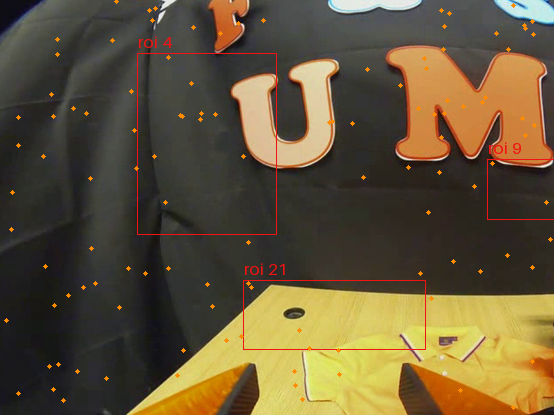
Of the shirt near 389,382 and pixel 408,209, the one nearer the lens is the shirt near 389,382.
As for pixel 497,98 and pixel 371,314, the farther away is pixel 371,314.
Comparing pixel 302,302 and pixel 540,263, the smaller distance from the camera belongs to pixel 540,263.
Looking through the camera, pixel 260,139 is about 731 mm away.
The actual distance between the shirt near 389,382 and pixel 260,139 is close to 693 mm.
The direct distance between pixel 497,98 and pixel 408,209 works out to 377 mm.
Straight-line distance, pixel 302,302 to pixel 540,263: 662 mm.
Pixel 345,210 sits 689 mm from the camera.
